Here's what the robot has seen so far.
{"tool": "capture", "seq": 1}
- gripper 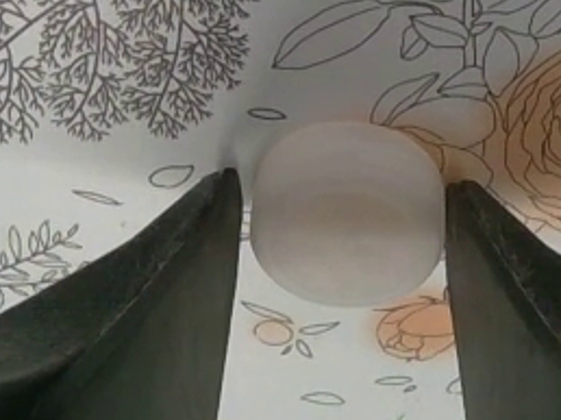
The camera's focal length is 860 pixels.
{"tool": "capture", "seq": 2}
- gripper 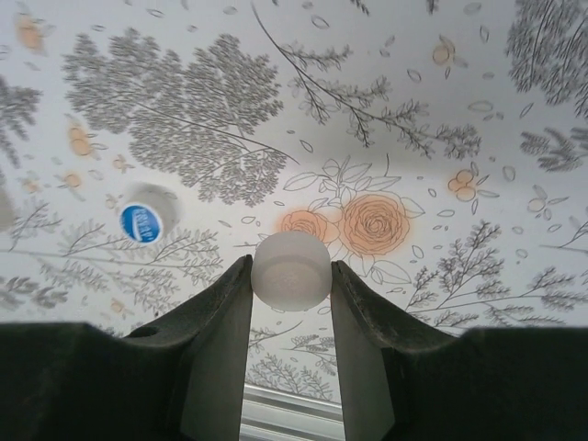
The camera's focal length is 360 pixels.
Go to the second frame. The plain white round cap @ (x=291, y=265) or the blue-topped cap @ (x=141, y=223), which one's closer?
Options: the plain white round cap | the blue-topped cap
the plain white round cap
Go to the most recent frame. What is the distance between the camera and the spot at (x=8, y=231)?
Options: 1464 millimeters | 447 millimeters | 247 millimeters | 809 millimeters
247 millimeters
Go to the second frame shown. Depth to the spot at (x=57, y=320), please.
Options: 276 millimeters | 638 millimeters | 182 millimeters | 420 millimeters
276 millimeters
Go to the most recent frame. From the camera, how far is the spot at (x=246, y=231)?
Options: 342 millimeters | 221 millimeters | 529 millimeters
221 millimeters
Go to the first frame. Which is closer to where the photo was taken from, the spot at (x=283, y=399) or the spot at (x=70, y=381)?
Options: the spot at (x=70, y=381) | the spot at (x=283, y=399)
the spot at (x=70, y=381)
